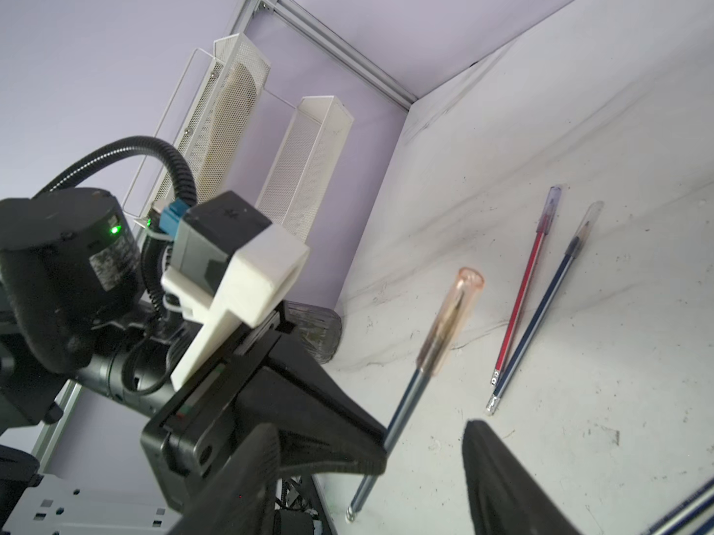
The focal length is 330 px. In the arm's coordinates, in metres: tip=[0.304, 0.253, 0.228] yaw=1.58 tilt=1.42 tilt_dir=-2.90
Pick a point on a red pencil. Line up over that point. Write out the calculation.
Red pencil: pixel (550, 207)
Where the gripper would land: (700, 533)
Error right in the picture: about 0.028 m (as if seen from straight overhead; perspective puts the point's pixel left of the landing spot)
Error up in the picture: about 0.237 m
Picture right, in the arm's axes = (cos(yaw), sin(yaw)) = (cos(1.58), sin(1.58)) = (-0.009, 1.000)
Picture up, in the arm's axes = (-sin(yaw), cos(yaw)) = (-1.000, -0.009)
Move = error right * picture right + error up * picture up = 0.028 * (-0.009, 1.000) + 0.237 * (-1.000, -0.009) = (-0.237, 0.026) m
Goal = tip + move = (0.304, 0.253) + (-0.237, 0.026) = (0.067, 0.279) m
Length of the move = sqrt((-0.237)^2 + 0.026^2) = 0.238 m
Lined up already (within 0.02 m)? 0.238 >= 0.02, so no
